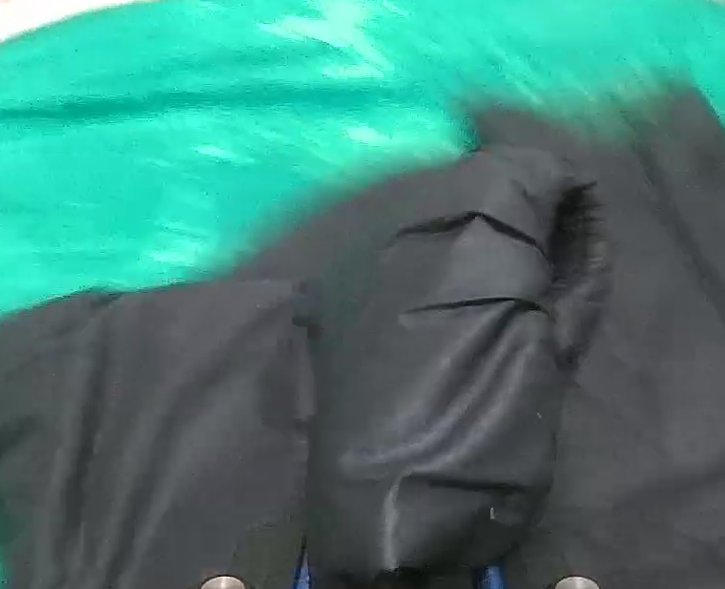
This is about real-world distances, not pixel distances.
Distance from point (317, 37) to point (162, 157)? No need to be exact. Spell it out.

twenty-seven centimetres

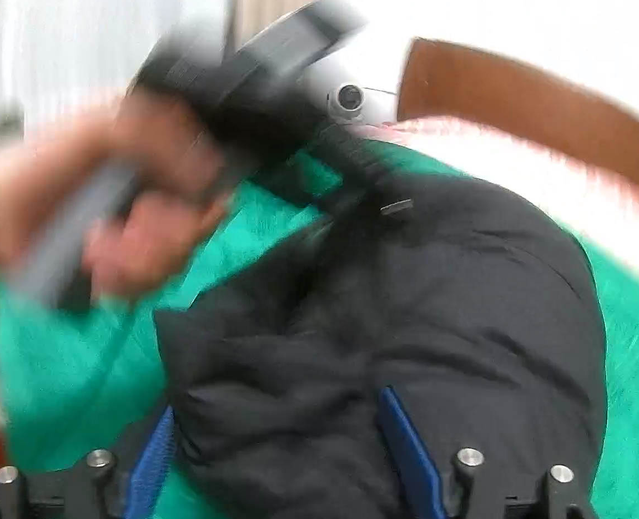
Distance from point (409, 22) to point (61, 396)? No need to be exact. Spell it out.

two hundred twenty-three centimetres

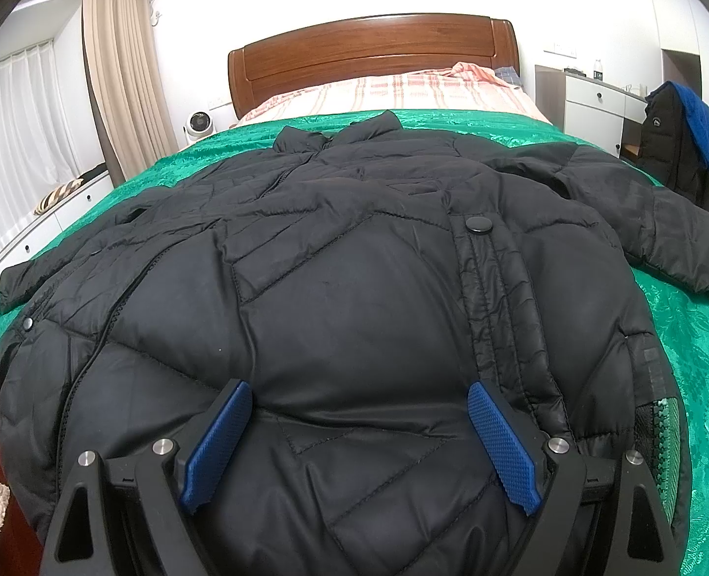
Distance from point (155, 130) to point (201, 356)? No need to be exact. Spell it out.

two hundred sixty-nine centimetres

